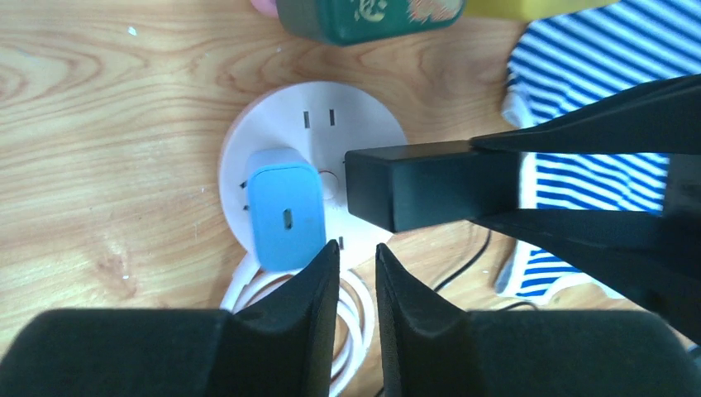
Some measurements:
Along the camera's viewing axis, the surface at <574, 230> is 5.4 in out.
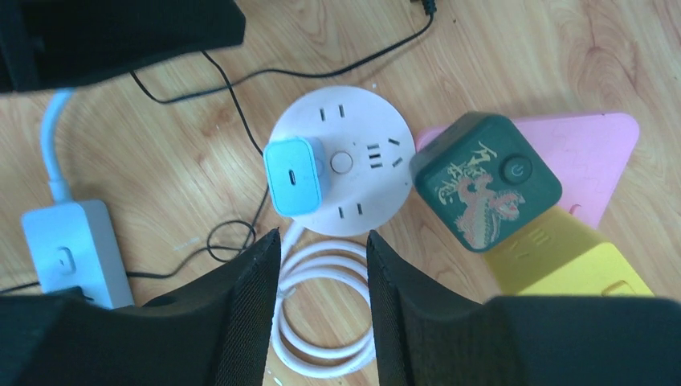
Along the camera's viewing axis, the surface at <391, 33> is 9.9 in out.
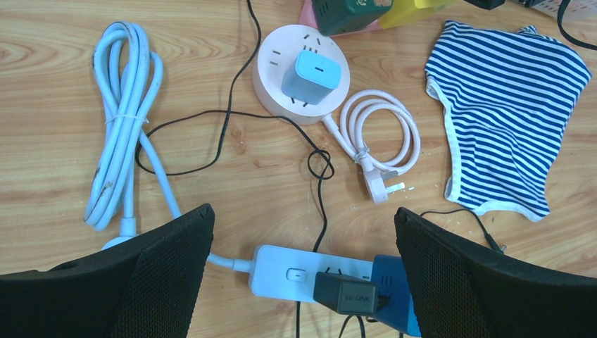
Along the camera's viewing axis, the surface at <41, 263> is 9.2 in out.
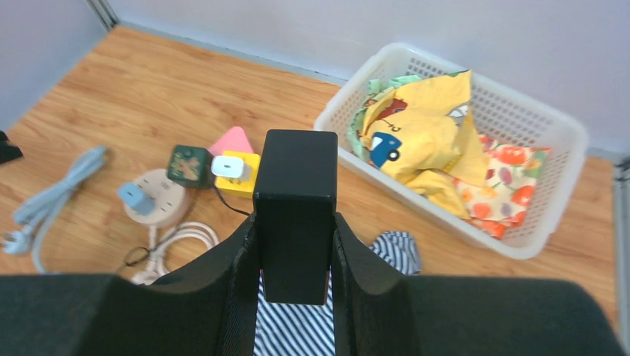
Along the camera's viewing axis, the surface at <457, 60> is 22.1 in out.
